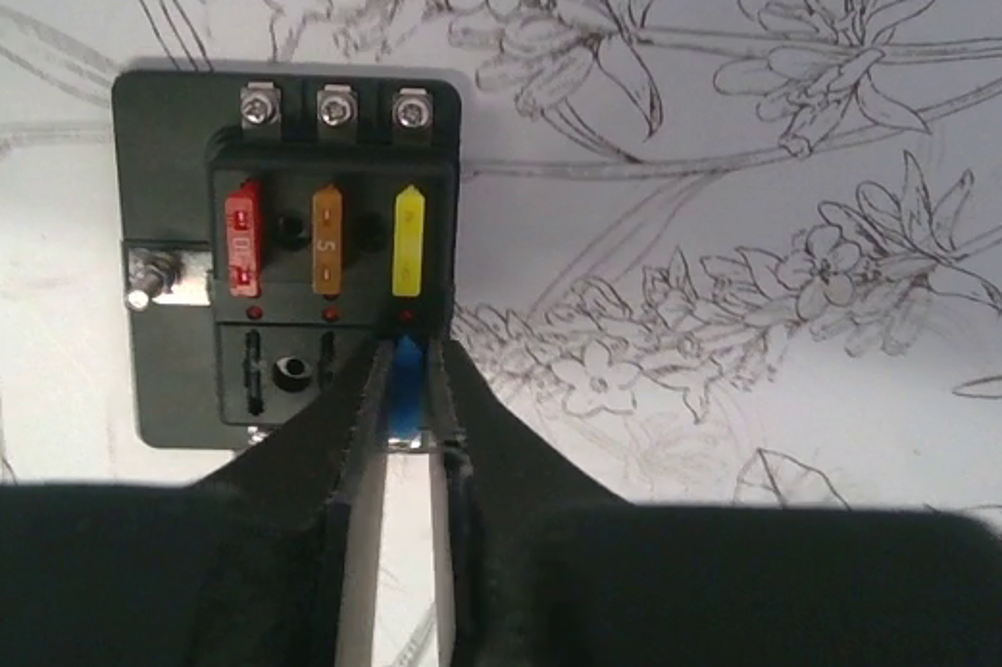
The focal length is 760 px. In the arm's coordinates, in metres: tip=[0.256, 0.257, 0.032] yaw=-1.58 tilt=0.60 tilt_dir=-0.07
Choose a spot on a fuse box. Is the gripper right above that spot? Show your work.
Fuse box: at (287, 197)
Spot straight below the gripper: (390, 345)
Offset right in the picture ≈ -0.019 m
Offset up in the picture ≈ 0.030 m
Picture right, in the arm's axes = (cos(yaw), sin(yaw)) = (cos(-1.58), sin(-1.58)) = (-0.009, -1.000)
Picture up, in the arm's axes = (-sin(yaw), cos(yaw)) = (1.000, -0.009)
Move = offset right × picture right + offset up × picture up = -0.019 × (-0.009, -1.000) + 0.030 × (1.000, -0.009) = (0.030, 0.019) m
Goal = tip + move = (0.256, 0.257) + (0.030, 0.019) = (0.286, 0.276) m
Length of the move = √(0.030² + 0.019²) = 0.036 m
Lined up (within 0.02 m)? 0.036 ≥ 0.02, so no
